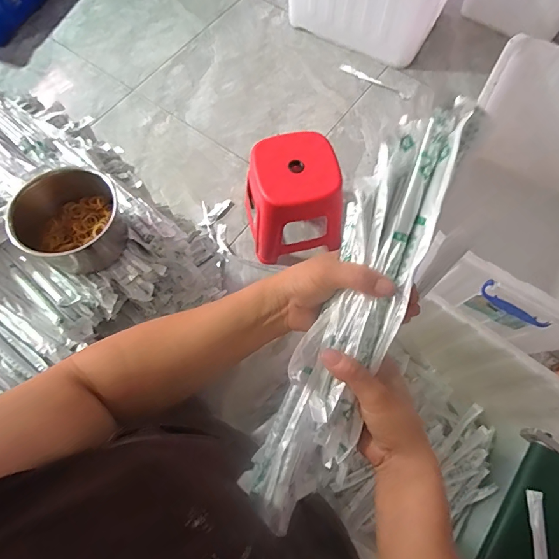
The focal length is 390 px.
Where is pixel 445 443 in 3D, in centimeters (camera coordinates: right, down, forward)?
(44.0, 43.5, 104.0)

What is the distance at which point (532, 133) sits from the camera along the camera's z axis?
1.36 meters

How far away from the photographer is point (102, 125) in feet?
5.29

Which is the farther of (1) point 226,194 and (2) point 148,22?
(2) point 148,22

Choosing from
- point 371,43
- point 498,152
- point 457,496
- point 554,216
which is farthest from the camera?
point 371,43

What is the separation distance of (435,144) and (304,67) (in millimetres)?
1620

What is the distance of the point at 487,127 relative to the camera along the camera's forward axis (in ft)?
4.61

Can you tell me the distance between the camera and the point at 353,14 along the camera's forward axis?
1.61 meters

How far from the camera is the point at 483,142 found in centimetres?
145.5

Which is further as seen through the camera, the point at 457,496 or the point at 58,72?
the point at 58,72

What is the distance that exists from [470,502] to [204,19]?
2111 millimetres

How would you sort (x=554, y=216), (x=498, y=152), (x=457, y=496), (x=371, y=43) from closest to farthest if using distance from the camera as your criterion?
(x=457, y=496)
(x=554, y=216)
(x=498, y=152)
(x=371, y=43)

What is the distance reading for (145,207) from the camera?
23.55 inches

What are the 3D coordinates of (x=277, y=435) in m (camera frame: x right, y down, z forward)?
(-0.001, 0.132, 0.334)

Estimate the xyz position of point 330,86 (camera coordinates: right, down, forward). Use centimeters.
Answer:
(22.2, -83.3, 170.8)

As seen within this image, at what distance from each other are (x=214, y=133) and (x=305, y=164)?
57.1 centimetres

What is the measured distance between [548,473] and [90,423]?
0.81 m

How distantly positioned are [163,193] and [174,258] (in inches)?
39.61

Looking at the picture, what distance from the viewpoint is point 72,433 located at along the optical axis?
278 millimetres

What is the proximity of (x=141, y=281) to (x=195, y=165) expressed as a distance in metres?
1.07

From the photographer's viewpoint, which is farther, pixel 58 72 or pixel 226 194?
pixel 58 72

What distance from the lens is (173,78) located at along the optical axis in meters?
1.68

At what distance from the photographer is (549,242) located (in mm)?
1301
